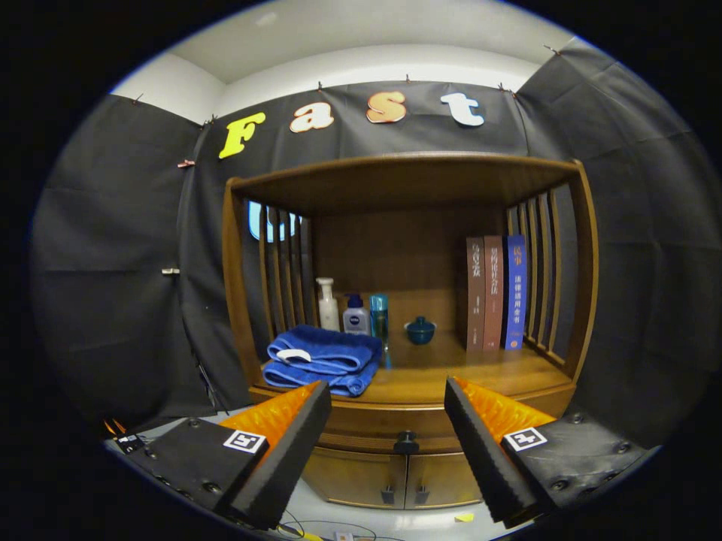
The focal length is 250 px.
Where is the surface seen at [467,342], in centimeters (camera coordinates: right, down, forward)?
(21.7, 17.0, 45.3)

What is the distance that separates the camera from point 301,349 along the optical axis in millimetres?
399

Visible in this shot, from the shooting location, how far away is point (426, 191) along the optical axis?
43.3 cm

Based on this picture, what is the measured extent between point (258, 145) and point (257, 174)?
22.1 centimetres

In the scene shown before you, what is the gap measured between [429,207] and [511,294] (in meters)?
0.314

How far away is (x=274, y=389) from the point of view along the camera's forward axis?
343mm

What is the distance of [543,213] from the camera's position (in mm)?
364

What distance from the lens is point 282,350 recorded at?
379mm

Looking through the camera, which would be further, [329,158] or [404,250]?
[329,158]

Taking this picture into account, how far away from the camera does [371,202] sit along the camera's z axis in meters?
0.525

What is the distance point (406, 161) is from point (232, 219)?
0.275 metres

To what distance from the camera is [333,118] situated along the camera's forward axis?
1.008 m

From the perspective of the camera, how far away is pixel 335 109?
39.74 inches

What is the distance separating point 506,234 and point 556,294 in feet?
0.920

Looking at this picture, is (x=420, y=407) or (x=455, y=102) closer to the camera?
(x=420, y=407)

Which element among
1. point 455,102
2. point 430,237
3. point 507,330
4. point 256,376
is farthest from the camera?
point 455,102

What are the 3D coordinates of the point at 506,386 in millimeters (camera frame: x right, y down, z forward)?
(218, 204, 287)
